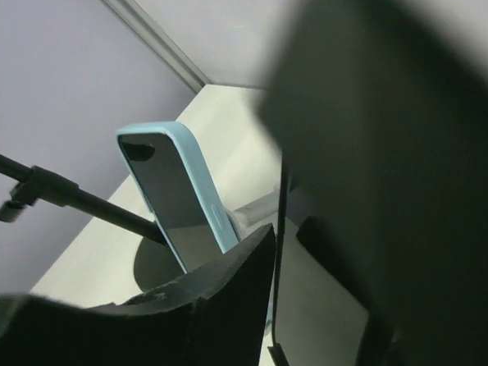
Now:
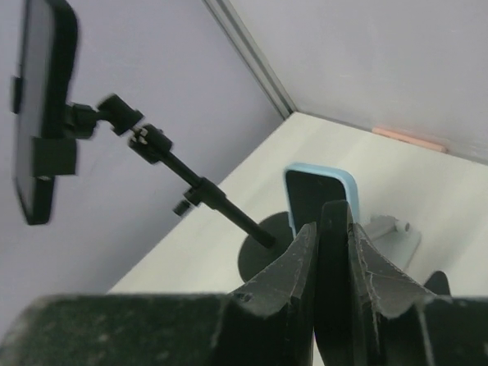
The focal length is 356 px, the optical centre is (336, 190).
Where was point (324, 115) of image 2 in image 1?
[237, 83]
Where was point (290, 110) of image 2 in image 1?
[202, 84]
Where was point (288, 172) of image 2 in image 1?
[119, 139]
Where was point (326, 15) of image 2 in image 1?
out of view
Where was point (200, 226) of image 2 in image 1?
[102, 231]
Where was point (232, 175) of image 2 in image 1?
hidden
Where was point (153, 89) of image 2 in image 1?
[11, 73]
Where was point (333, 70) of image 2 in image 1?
[225, 22]
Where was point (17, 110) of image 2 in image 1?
out of view
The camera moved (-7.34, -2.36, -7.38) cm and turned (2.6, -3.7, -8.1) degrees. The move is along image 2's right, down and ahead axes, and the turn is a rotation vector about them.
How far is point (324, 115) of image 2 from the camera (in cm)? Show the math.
Same point in image 1: (237, 83)
Lens distortion: small
With the camera's turn undone = (237, 83) rotated by (-2.6, 3.7, 8.1) degrees = (277, 91)
Disparity in x = 277 - 324 = -47 px
Pixels from centre = 277 - 336 = -59 px
Depth = (focal length * move right - pixels from centre * move ahead) / disparity = (356 * (-7.34) - (-59) * (-7.38)) / (-47) = (-2613.04 - 435.42) / (-47) = -3048.46 / (-47) = 64.9 cm
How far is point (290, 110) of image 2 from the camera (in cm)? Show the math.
Same point in image 1: (202, 84)
Lens distortion: small
With the camera's turn undone = (202, 84) rotated by (-2.6, 3.7, 8.1) degrees = (244, 88)
Disparity in x = 244 - 290 = -46 px
Pixels from centre = 244 - 336 = -92 px
Depth = (focal length * move right - pixels from centre * move ahead) / disparity = (356 * (-7.34) - (-92) * (-7.38)) / (-46) = (-2613.04 - 678.96) / (-46) = -3292 / (-46) = 71.6 cm
